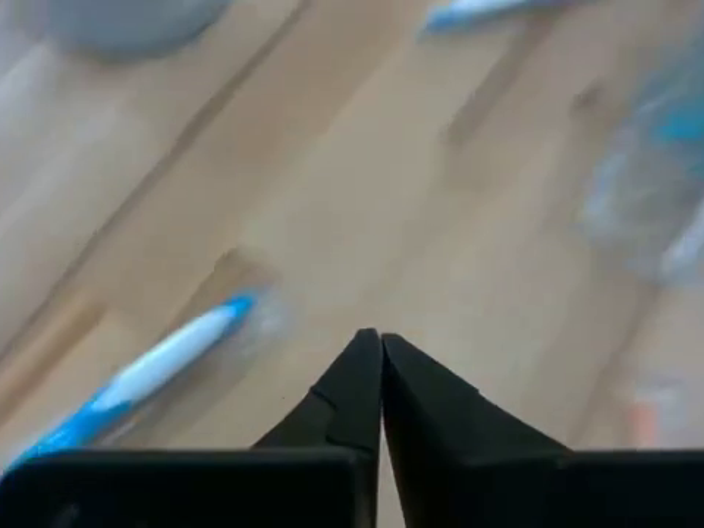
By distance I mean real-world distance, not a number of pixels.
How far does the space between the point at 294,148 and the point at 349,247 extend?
0.169ft

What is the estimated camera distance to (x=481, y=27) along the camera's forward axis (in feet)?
0.777

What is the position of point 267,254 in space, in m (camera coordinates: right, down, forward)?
(-0.036, -0.004, 0.201)

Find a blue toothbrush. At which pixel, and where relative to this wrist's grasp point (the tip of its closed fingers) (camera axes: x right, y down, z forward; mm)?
[156, 373], offset (-82, 22, 70)

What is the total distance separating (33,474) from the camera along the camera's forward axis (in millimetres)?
34

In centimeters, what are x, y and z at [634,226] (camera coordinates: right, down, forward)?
(13.0, -1.7, 22.2)

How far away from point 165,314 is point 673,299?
0.222 m

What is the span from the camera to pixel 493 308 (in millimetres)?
207

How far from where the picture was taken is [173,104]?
212 millimetres

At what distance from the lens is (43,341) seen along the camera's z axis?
184mm

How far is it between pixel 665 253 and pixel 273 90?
0.639 feet

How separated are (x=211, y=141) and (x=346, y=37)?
83 millimetres

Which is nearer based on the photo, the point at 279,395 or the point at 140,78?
the point at 279,395

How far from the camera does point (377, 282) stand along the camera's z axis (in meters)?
0.204

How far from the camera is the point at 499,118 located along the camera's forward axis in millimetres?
228

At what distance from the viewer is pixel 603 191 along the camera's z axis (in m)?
0.225

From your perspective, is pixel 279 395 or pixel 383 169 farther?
pixel 383 169
